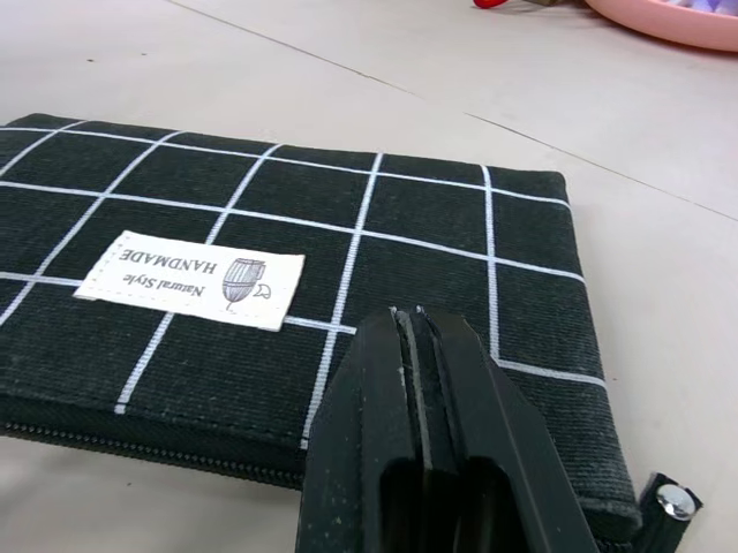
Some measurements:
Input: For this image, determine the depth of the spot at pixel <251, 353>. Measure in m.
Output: 0.098m.
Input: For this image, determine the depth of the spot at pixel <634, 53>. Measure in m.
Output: 0.298m.
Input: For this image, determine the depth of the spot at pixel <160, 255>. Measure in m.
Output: 0.120m.
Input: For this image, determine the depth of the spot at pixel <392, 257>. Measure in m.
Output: 0.126m.
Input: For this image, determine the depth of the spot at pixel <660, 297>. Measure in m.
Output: 0.151m.
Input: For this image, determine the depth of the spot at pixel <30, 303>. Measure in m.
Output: 0.109m.
